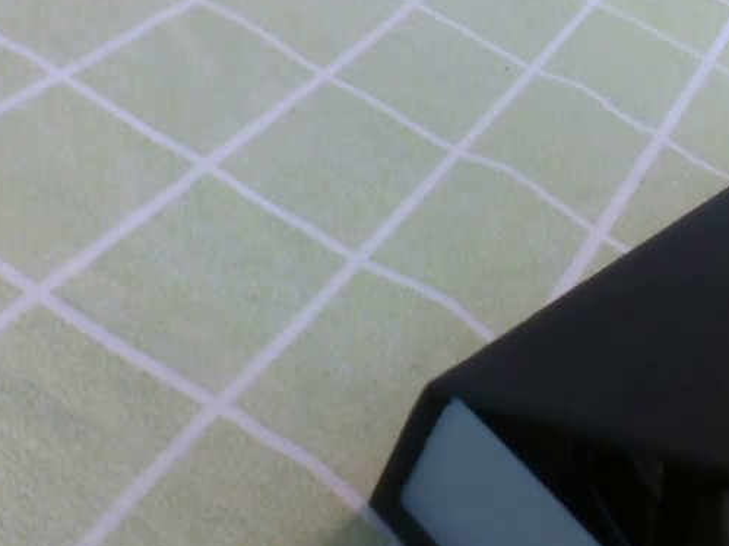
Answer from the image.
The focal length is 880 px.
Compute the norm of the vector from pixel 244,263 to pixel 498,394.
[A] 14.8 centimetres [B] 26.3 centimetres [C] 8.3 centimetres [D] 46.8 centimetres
[C] 8.3 centimetres
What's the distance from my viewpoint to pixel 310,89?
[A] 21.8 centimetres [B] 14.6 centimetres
[A] 21.8 centimetres
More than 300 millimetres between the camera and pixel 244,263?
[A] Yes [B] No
[B] No
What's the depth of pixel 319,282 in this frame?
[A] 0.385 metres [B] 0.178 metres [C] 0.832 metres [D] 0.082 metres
[B] 0.178 metres
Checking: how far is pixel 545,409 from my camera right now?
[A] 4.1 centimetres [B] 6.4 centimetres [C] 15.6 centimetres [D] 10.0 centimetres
[D] 10.0 centimetres
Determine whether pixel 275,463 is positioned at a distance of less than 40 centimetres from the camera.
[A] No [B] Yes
[B] Yes
